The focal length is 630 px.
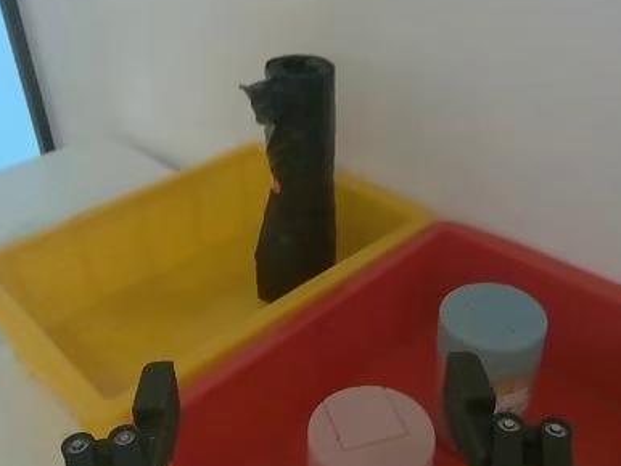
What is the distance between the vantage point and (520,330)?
288 millimetres

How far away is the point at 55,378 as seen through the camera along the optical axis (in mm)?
294

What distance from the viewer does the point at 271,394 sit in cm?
31.3

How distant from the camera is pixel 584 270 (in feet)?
1.152

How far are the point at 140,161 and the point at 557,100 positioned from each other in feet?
1.429

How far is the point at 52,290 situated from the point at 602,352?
0.338 m

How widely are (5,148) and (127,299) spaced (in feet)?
2.327

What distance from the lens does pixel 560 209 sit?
0.352 metres

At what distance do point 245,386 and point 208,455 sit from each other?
0.037 m

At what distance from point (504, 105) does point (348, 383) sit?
178mm

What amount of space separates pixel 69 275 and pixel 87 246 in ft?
0.076

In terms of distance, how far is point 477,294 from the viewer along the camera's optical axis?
1.014ft

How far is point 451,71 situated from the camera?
0.368m

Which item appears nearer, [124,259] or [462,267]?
[462,267]

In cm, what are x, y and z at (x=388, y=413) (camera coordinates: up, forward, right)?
(-7.2, 25.0, 3.1)

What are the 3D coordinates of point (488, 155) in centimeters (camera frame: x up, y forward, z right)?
(4.5, 37.2, 10.3)

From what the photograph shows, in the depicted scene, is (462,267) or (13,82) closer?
(462,267)

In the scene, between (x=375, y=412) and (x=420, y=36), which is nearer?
(x=375, y=412)

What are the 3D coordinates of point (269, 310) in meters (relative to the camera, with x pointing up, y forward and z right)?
(-0.041, 0.327, -0.021)

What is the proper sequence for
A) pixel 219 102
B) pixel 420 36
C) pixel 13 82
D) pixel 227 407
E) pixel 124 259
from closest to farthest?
pixel 227 407
pixel 420 36
pixel 124 259
pixel 219 102
pixel 13 82

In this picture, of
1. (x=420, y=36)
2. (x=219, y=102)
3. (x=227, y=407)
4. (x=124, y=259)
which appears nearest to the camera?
(x=227, y=407)

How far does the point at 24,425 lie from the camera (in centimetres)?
35.5

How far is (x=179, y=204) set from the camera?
0.465m
